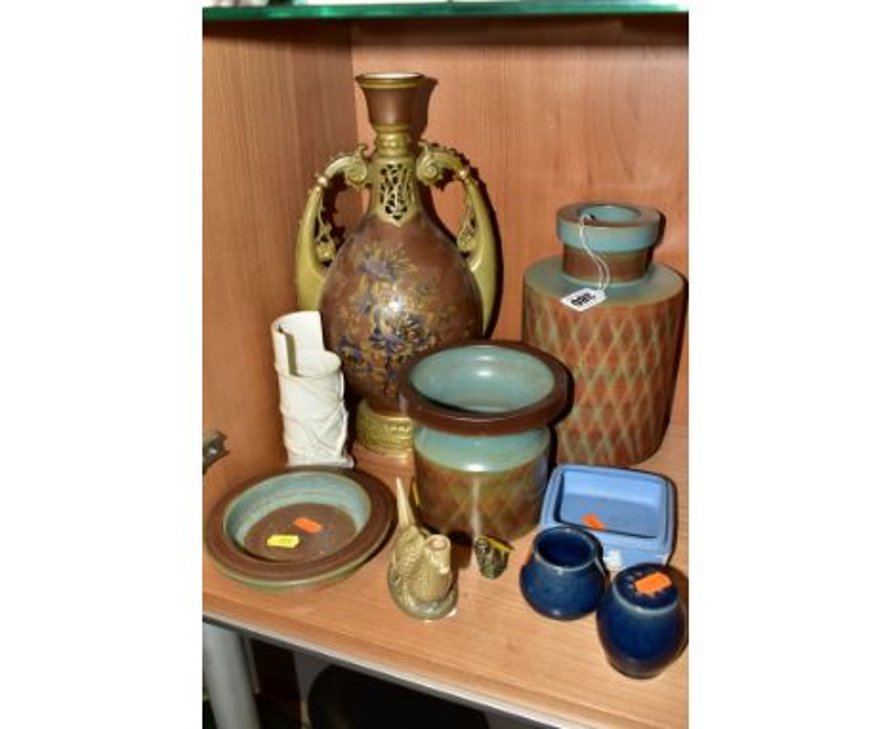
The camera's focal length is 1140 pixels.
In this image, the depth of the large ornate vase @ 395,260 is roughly 0.92m.
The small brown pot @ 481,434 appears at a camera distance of 0.82m.
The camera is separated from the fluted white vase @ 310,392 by 0.92m.
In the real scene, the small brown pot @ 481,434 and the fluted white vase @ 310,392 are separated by 0.17m, point to point.
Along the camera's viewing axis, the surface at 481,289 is 0.98m out.
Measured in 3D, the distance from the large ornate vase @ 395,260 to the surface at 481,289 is 0.10m.
